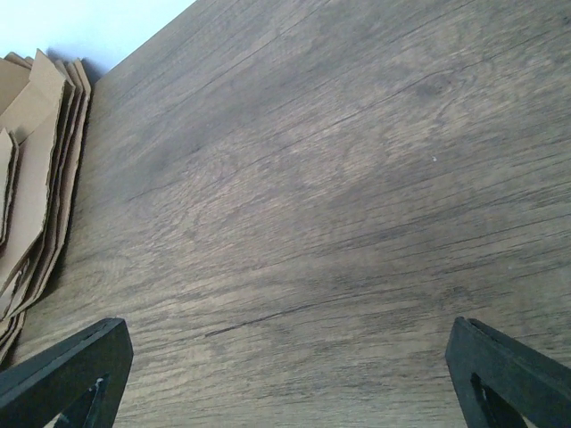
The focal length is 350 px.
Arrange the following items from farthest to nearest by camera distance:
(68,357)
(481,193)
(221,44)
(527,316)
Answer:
(221,44) > (481,193) > (527,316) > (68,357)

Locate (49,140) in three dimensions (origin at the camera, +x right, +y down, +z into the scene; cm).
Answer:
(-28.6, -9.0, 42.0)

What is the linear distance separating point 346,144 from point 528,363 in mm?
163

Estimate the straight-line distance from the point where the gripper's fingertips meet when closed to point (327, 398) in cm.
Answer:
8.6

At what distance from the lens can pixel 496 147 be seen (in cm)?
16.4

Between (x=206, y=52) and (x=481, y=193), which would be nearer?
(x=481, y=193)

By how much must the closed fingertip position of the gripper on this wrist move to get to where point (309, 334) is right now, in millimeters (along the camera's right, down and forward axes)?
(11, 28, 84)

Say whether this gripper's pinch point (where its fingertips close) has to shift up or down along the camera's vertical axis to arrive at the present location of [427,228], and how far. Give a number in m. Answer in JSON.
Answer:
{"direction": "up", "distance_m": 0.027}

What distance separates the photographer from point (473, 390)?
82mm

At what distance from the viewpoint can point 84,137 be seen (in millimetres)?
447

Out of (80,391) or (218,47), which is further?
(218,47)

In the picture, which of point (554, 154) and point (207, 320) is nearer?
point (554, 154)

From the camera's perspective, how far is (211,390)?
198mm

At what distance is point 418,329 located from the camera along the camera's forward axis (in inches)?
5.99

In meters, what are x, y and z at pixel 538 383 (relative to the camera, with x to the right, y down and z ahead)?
(0.046, 0.031, 0.062)

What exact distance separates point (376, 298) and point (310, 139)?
4.47 inches

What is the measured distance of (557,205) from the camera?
0.466 ft

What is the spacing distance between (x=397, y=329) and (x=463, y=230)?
2.13 inches

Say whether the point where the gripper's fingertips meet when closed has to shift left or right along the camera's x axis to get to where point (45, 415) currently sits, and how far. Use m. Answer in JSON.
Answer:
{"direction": "left", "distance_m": 0.045}

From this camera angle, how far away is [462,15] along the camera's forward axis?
203 mm

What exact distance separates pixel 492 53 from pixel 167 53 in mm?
351

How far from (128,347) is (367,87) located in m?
0.198

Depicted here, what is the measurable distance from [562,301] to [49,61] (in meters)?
0.591

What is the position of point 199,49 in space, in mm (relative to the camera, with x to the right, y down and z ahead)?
(-89, -174, 366)

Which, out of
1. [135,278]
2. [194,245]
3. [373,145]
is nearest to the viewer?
[373,145]

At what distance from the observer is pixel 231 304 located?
0.213 m

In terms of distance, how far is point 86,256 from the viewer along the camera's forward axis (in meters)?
0.329
